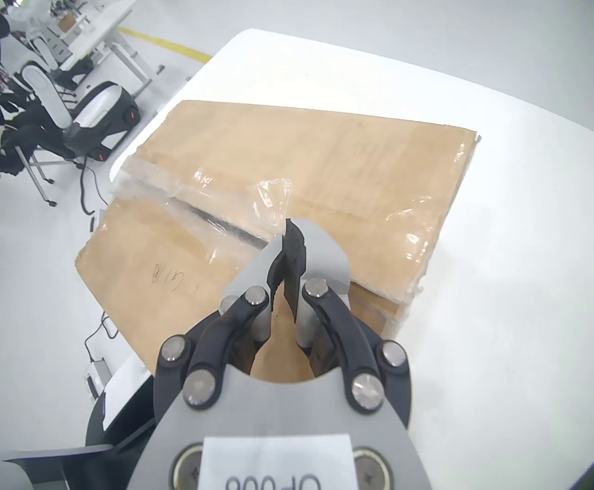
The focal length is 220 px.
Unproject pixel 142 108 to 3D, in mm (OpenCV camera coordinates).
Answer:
(-1279, -1140, 1910)

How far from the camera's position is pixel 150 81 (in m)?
2.000

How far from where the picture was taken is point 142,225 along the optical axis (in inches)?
8.42

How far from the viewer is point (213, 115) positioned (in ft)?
0.757

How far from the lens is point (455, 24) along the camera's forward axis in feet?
3.603

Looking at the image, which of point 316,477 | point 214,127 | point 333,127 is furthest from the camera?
point 214,127

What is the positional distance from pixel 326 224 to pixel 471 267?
208mm

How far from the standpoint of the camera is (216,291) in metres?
0.158

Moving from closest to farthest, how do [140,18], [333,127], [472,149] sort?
[472,149], [333,127], [140,18]

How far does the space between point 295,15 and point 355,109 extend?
77.36 inches

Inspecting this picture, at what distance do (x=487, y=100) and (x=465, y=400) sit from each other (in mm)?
374

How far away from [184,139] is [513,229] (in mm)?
374

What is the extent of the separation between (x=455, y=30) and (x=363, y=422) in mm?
1817

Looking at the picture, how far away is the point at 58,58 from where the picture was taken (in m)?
2.851

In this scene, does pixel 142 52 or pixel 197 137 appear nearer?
pixel 197 137

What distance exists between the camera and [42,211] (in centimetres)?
201.1

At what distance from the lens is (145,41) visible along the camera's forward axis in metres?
2.501

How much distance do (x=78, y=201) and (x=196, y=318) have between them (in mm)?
2396

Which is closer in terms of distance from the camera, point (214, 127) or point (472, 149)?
point (472, 149)

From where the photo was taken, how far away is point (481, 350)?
20.8cm

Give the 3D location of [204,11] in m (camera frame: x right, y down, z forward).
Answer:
(-0.884, -2.428, 2.222)

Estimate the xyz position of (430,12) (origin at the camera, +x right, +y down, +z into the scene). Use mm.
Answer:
(863, -1346, 1184)

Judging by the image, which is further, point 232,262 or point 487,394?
point 487,394
